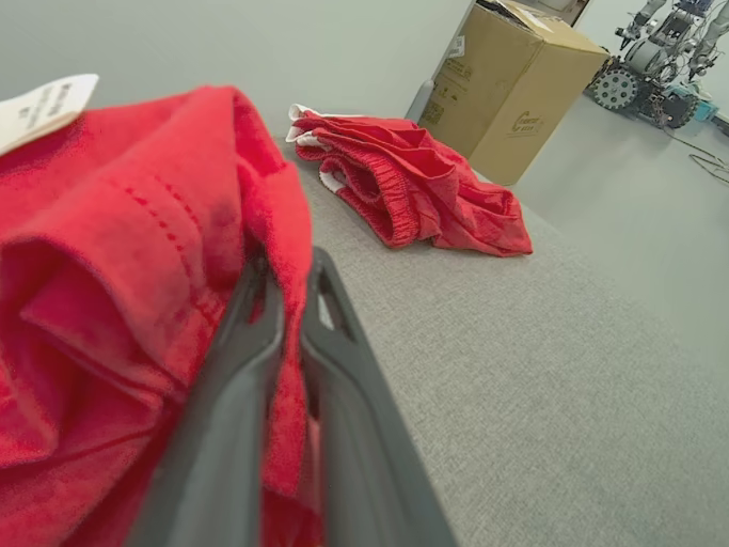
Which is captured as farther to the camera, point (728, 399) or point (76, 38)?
point (76, 38)

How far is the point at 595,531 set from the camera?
0.816ft

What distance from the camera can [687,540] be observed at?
0.897ft

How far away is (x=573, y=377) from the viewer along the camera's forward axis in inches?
12.66

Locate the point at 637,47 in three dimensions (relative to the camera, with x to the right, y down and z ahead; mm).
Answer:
(1239, -1036, 2550)

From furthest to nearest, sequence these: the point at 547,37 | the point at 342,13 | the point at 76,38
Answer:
the point at 547,37 > the point at 342,13 > the point at 76,38

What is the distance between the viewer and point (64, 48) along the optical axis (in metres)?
0.505

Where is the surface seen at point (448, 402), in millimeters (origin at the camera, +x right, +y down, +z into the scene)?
(38, 59, 259)

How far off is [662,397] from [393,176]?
0.211 metres

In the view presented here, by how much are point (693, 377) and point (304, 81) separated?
0.627 metres

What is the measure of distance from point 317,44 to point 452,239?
538 mm

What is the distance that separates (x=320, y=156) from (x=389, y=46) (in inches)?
24.18

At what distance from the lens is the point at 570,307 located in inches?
14.88

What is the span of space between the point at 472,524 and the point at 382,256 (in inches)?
5.77

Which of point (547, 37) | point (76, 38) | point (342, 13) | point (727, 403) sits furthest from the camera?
point (547, 37)

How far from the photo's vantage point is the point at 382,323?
27.4cm

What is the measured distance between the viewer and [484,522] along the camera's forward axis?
0.223 m

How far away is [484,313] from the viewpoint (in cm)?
32.3

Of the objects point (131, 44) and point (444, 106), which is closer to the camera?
point (131, 44)

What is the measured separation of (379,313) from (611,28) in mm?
3141

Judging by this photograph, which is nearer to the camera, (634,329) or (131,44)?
(634,329)

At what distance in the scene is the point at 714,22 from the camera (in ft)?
8.492

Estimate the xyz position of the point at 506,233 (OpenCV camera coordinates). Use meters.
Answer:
(0.091, -0.027, 0.365)
